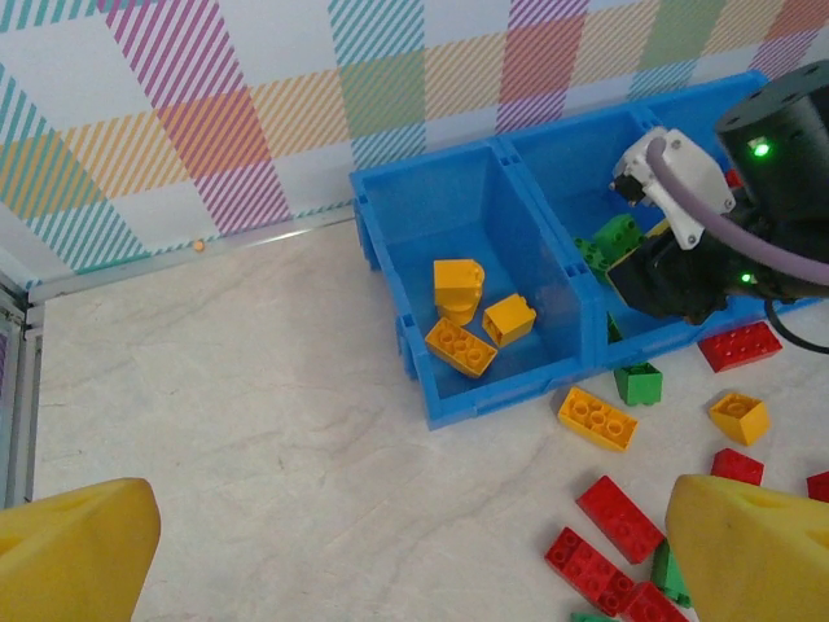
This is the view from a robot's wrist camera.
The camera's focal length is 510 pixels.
If a robot asked for the item further left, in the camera's view, chose wrongly, which did it take, the yellow brick located at (508, 320) or the small green brick located at (637, 382)?
=> the small green brick
Placing cropped thumbnails of the small green brick located at (637, 382) and the yellow brick located at (508, 320) side by side in their original left-to-right order, which would be at the left end, the small green brick located at (637, 382) or the yellow brick located at (508, 320)?
=> the yellow brick
